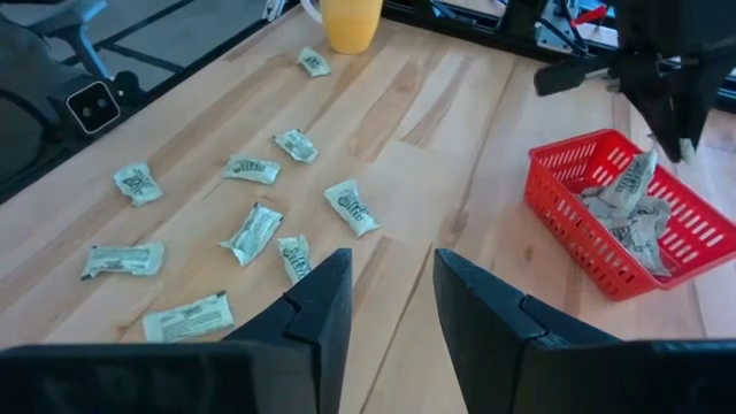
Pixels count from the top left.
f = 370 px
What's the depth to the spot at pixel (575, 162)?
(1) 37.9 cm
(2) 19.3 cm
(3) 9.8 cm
1

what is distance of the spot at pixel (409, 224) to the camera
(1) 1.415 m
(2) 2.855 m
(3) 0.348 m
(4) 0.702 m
3

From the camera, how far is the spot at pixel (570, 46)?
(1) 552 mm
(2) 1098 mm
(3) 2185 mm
1

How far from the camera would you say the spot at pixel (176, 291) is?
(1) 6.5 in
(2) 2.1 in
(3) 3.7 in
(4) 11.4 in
4

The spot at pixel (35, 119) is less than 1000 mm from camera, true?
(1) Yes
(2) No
1

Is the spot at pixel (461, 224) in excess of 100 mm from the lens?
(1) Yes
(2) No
1

